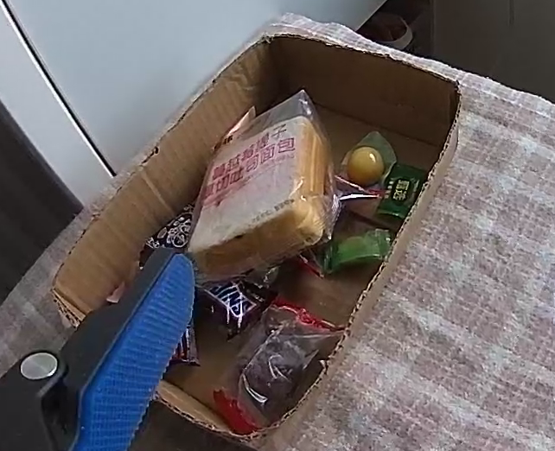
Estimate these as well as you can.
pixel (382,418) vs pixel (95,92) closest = pixel (382,418)
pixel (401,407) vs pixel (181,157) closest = pixel (401,407)
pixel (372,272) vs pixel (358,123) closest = pixel (372,272)
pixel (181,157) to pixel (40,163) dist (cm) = 11.4
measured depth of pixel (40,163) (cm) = 37.8
